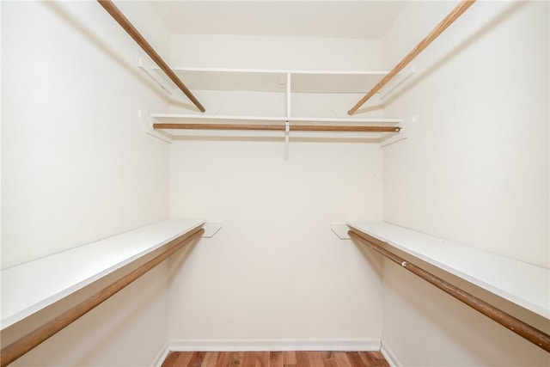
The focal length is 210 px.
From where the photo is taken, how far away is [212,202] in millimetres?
1796

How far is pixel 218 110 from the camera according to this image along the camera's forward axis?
1.80 meters

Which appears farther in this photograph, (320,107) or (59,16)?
(320,107)

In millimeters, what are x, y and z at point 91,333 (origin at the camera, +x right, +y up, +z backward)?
(-844, -692, -978)

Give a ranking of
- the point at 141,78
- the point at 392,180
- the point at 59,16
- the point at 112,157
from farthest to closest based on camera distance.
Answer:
the point at 392,180 → the point at 141,78 → the point at 112,157 → the point at 59,16

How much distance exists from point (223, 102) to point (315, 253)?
4.93 feet

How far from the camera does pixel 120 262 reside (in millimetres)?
695

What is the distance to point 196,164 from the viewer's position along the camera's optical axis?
1.79 m

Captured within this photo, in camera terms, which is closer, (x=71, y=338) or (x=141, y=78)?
(x=71, y=338)

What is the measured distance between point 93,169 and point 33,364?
0.73 meters

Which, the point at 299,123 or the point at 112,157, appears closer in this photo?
the point at 112,157

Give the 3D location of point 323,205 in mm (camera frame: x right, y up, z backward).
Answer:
(415, -191, -1815)

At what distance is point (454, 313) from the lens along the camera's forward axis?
1.08m

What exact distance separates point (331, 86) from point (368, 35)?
55cm

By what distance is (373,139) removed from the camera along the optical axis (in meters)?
1.79

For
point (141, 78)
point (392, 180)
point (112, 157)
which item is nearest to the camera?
point (112, 157)

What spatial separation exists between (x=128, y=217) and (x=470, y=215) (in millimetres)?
1739

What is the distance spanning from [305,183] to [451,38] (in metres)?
1.22

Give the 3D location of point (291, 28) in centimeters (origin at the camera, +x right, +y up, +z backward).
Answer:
(13, 123, -169)

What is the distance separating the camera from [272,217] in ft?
5.92

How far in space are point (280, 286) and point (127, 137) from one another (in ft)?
5.12

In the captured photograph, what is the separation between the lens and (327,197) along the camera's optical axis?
5.96 feet

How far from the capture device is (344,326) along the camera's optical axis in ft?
5.92
